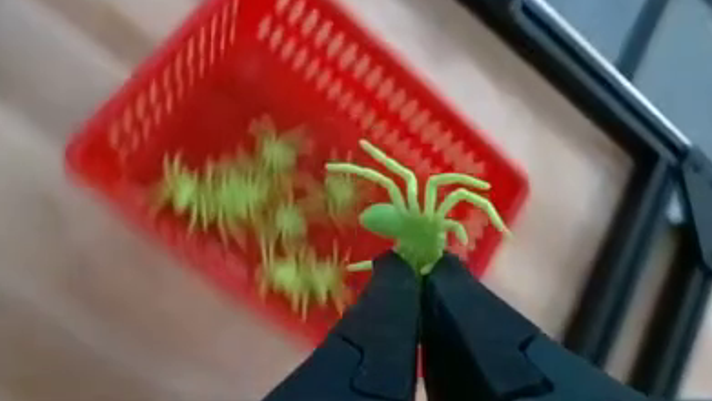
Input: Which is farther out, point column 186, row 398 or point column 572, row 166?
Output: point column 572, row 166
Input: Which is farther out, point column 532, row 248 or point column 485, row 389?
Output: point column 532, row 248
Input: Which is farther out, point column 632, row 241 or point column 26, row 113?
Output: point column 632, row 241
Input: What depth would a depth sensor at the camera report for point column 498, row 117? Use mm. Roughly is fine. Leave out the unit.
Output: 329
